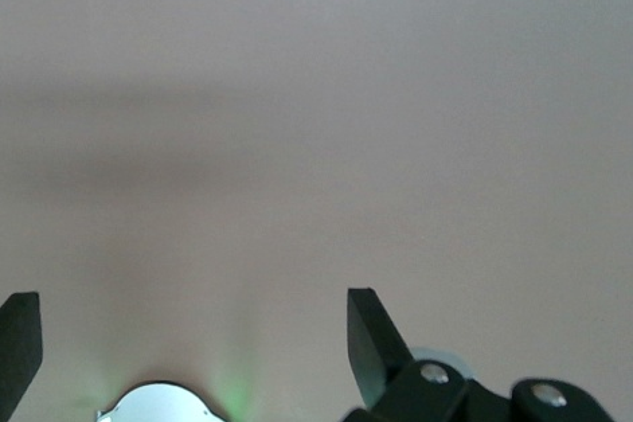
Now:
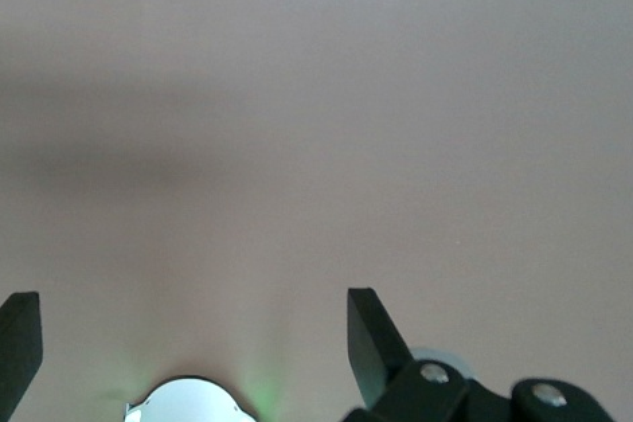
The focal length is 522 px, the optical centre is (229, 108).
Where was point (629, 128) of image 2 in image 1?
[590, 113]
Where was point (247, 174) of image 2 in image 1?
[204, 175]
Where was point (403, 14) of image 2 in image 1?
[352, 6]
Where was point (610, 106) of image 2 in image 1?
[570, 92]
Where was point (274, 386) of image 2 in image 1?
[245, 388]
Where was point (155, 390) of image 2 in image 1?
[124, 396]
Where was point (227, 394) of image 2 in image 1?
[197, 398]
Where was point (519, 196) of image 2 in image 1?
[482, 188]
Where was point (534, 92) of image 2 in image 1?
[490, 80]
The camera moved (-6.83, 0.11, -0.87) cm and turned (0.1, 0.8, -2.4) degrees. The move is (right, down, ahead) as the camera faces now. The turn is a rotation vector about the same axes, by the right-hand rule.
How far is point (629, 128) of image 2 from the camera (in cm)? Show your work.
In image 1: (590, 113)
Lens distortion: small
With the camera's turn undone = (590, 113) rotated by (-0.1, -0.8, 2.4) degrees = (579, 129)
Shift in x = 579 - 629 = -50 px
Pixels from centre = 579 - 229 = 350 px
Depth = (focal length × move right - pixels from centre × move ahead) / shift = (522 × (-6.83) - 350 × (-0.87)) / (-50) = (-3565.26 - (-304.5)) / (-50) = -3260.76 / (-50) = 65.2 cm
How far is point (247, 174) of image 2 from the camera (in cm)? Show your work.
In image 1: (204, 175)
Lens distortion: small
With the camera's turn undone = (204, 175) rotated by (-0.1, -0.8, 2.4) degrees = (194, 175)
Shift in x = 194 - 247 = -53 px
Pixels from centre = 194 - 229 = -35 px
Depth = (focal length × move right - pixels from centre × move ahead) / shift = (522 × (-6.83) - (-35) × (-0.87)) / (-53) = (-3565.26 - 30.45) / (-53) = -3595.71 / (-53) = 67.8 cm
